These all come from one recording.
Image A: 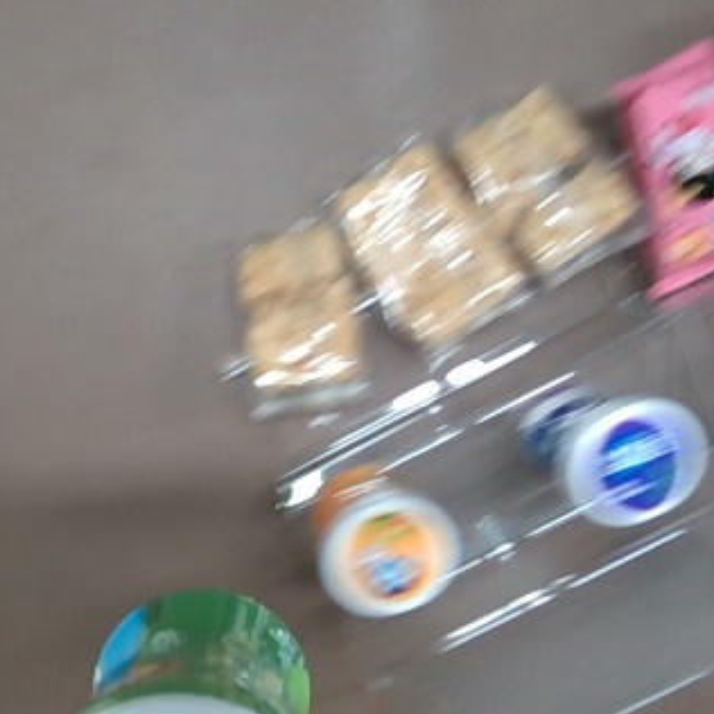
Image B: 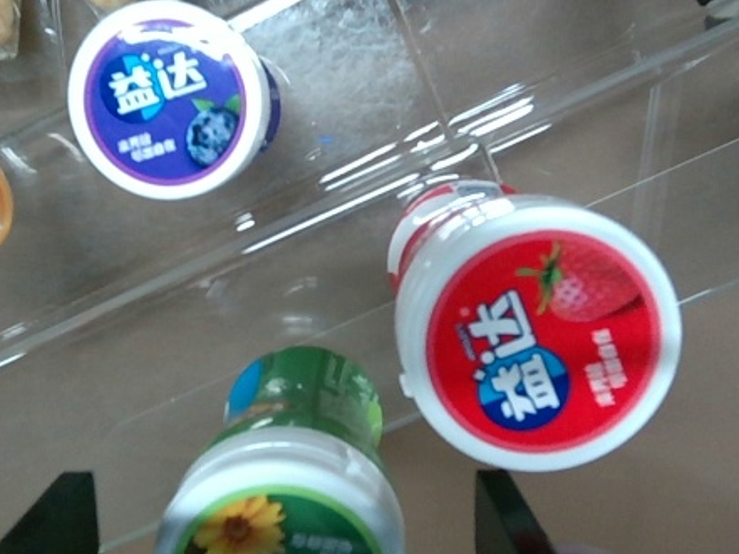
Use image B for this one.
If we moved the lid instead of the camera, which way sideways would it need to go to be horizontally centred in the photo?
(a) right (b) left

a

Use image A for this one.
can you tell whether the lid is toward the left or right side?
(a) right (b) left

a

